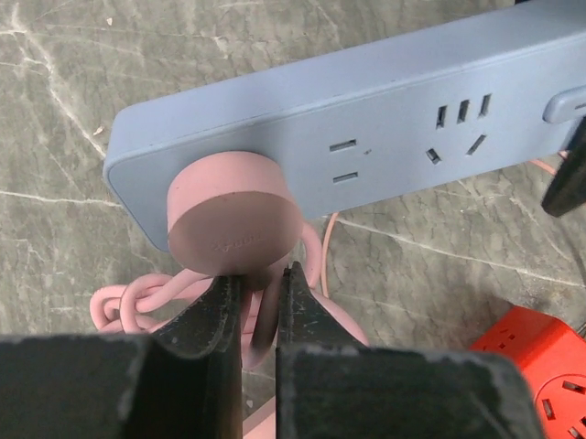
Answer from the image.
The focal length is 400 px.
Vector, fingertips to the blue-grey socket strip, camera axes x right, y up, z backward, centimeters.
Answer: (3.9, 4.9, 4.8)
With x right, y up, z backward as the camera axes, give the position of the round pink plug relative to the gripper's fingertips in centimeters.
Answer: (-0.7, 1.9, 5.3)
